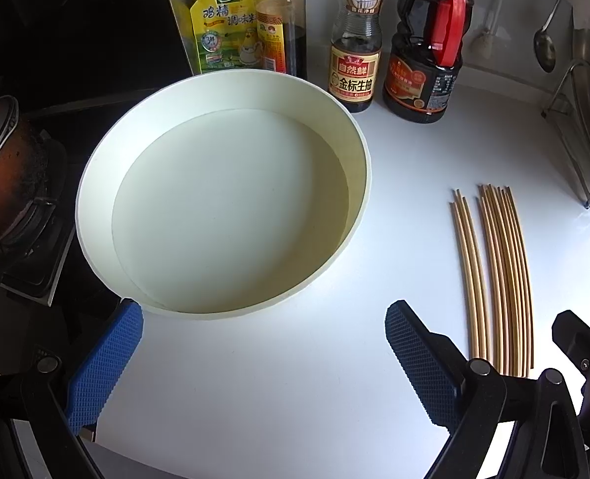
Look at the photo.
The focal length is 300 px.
**Need depth of the point at (x=112, y=342) from the camera. Roughly is fine.**
8cm.

**How far from the camera would you say the point at (x=74, y=196) is? Roughly is fine.**
34cm.

**What's the camera depth reading for the point at (x=32, y=284)? Roughly is fine.**
28cm.

